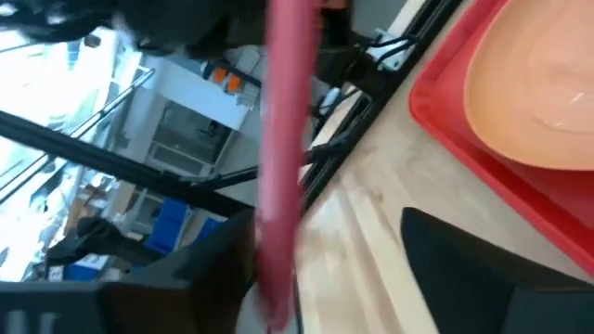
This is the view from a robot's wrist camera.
remaining gripper advance to the tray at pixel [549, 195]: 5.0 in
the tray at pixel [549, 195] lateral side relative to the gripper: right
